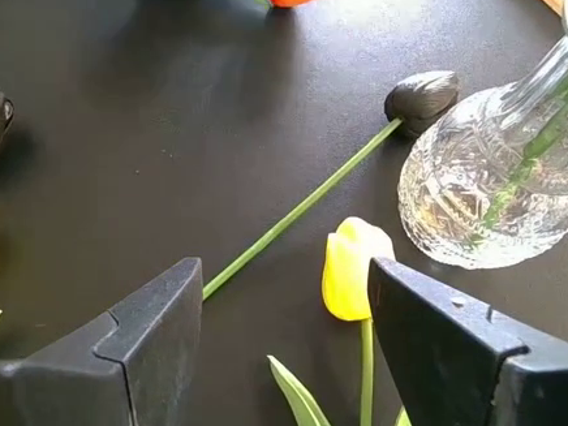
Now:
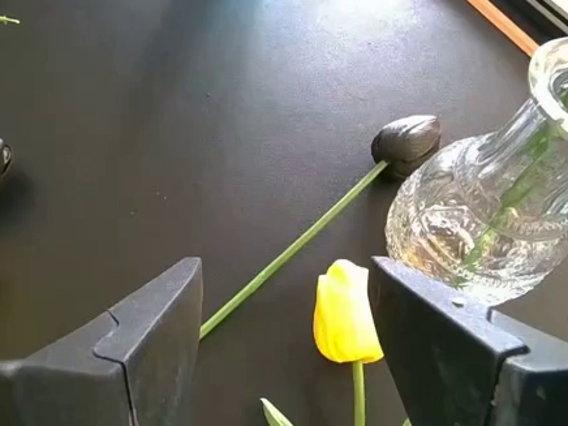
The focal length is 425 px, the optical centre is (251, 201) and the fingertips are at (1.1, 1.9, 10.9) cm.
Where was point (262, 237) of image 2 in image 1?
[271, 195]
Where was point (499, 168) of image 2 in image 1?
[524, 117]
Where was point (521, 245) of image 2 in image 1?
[543, 200]
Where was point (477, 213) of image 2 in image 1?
[497, 166]
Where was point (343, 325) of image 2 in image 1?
[352, 283]
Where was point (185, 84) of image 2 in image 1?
[190, 41]
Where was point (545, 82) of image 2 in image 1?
out of view
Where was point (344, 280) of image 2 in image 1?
[355, 238]
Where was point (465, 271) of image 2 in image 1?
[482, 228]
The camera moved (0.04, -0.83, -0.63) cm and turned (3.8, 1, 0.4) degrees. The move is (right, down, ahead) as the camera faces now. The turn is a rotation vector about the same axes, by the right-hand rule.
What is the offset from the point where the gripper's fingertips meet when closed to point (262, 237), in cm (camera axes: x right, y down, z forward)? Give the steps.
In image 1: (271, 195)
Lens distortion: small
Without the rotation = (271, 195) rotated by (-3.8, -1, -0.4) degrees = (264, 223)
Parallax in y = 223 − 237 = -14 px
Pixels from centre = 223 − 201 = 22 px
Depth = (focal length × move down − pixels from centre × move ahead) / parallax = (425 × (-0.83) − 22 × (-0.63)) / (-14) = (-352.75 − (-13.86)) / (-14) = -338.89 / (-14) = 24.2 cm
Right of the camera = (x − centre x) × depth / focal length = (262 − 251) × 24.2 / 425 = 0.6 cm
Down from the camera = (y − centre y) × depth / focal length = (237 − 201) × 24.2 / 425 = 2.0 cm
Offset = (right, down, depth) − fingertips = (0.6, 2.0, 24.2) − (1.1, 1.9, 10.9) = (-0.5, 0.1, 13.3) cm
Would closing now pinch that exact spot? no
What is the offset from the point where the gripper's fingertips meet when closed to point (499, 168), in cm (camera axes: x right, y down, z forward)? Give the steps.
In image 1: (524, 117)
Lens distortion: small
Without the rotation = (524, 117) rotated by (-3.8, -1, -0.4) degrees = (510, 145)
Parallax in y = 145 − 168 = -23 px
Pixels from centre = 145 − 201 = -56 px
Depth = (focal length × move down − pixels from centre × move ahead) / parallax = (425 × (-0.83) − (-56) × (-0.63)) / (-23) = (-352.75 − 35.28) / (-23) = -388.03 / (-23) = 16.9 cm
Right of the camera = (x − centre x) × depth / focal length = (499 − 251) × 16.9 / 425 = 9.9 cm
Down from the camera = (y − centre y) × depth / focal length = (168 − 201) × 16.9 / 425 = -1.3 cm
Offset = (right, down, depth) − fingertips = (9.9, -1.3, 16.9) − (1.1, 1.9, 10.9) = (8.8, -3.2, 6.0) cm
Would closing now pinch that exact spot? no
